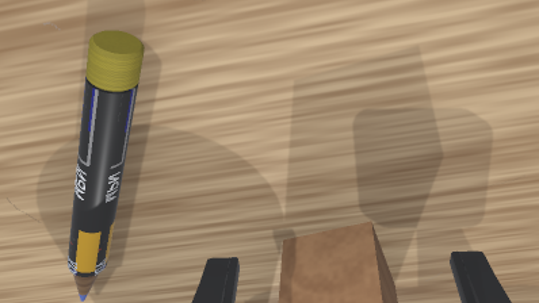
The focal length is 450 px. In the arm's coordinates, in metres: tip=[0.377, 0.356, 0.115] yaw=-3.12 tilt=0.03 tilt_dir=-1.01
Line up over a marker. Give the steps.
Marker: at (102, 150)
Spot straight below the gripper: (336, 150)
Gap right in the picture ≈ -0.075 m
Gap up in the picture ≈ 0.015 m
Picture right, in the arm's axes = (cos(yaw), sin(yaw)) = (cos(-3.12), sin(-3.12)) = (-1.000, -0.022)
Picture up, in the arm's axes = (-sin(yaw), cos(yaw)) = (0.022, -1.000)
Move = gap right · picture right + gap up · picture up = -0.075 · (-1.000, -0.022) + 0.015 · (0.022, -1.000) = (0.075, -0.013) m
Target = tip + move = (0.377, 0.356) + (0.075, -0.013) = (0.452, 0.343) m
Length of the move = √(0.075² + (-0.013)²) = 0.076 m
Lined up already (within 0.02 m)? 0.076 ≥ 0.02, so no
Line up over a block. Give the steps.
Block: at (337, 296)
Spot straight below the gripper: (336, 150)
Gap right in the picture ≈ -0.001 m
Gap up in the picture ≈ -0.041 m
Picture right, in the arm's axes = (cos(yaw), sin(yaw)) = (cos(-3.12), sin(-3.12)) = (-1.000, -0.022)
Picture up, in the arm's axes = (-sin(yaw), cos(yaw)) = (0.022, -1.000)
Move = gap right · picture right + gap up · picture up = -0.001 · (-1.000, -0.022) + (-0.041) · (0.022, -1.000) = (0.000, 0.041) m
Target = tip + move = (0.377, 0.356) + (0.000, 0.041) = (0.377, 0.397) m
Length of the move = √(0.000² + 0.041²) = 0.041 m
Lined up already (within 0.02 m)? 0.041 ≥ 0.02, so no
